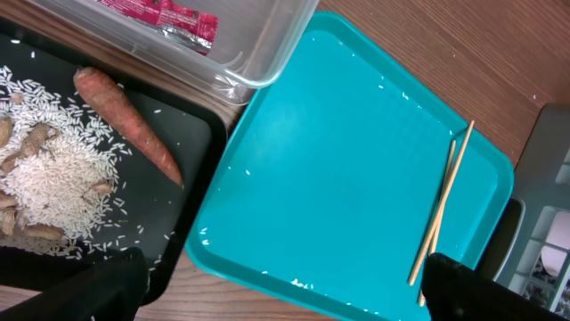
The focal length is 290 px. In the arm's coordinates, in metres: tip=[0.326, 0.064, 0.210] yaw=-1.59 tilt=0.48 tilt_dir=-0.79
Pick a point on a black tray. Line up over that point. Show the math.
Black tray: at (187, 124)
Spot straight below the gripper: (215, 171)
Offset right in the picture ≈ -0.025 m
Offset up in the picture ≈ 0.047 m
Picture right, in the arm's axes = (cos(yaw), sin(yaw)) = (cos(-1.59), sin(-1.59)) = (-0.019, -1.000)
Picture up, in the arm's axes = (-sin(yaw), cos(yaw)) = (1.000, -0.019)
Move = offset right * picture right + offset up * picture up = -0.025 * (-0.019, -1.000) + 0.047 * (1.000, -0.019) = (0.047, 0.024) m
Goal = tip + move = (0.326, 0.064) + (0.047, 0.024) = (0.373, 0.088) m
Length of the move = sqrt(0.047^2 + 0.024^2) = 0.053 m
Lined up to begin with (within 0.02 m)? 0.053 >= 0.02, so no
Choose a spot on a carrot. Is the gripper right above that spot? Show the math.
Carrot: at (100, 92)
Spot straight below the gripper: (215, 171)
Offset right in the picture ≈ -0.092 m
Offset up in the picture ≈ 0.071 m
Picture right, in the arm's axes = (cos(yaw), sin(yaw)) = (cos(-1.59), sin(-1.59)) = (-0.019, -1.000)
Picture up, in the arm's axes = (-sin(yaw), cos(yaw)) = (1.000, -0.019)
Move = offset right * picture right + offset up * picture up = -0.092 * (-0.019, -1.000) + 0.071 * (1.000, -0.019) = (0.073, 0.091) m
Goal = tip + move = (0.326, 0.064) + (0.073, 0.091) = (0.399, 0.155) m
Length of the move = sqrt(0.073^2 + 0.091^2) = 0.117 m
Lined up (within 0.02 m)? 0.117 >= 0.02, so no
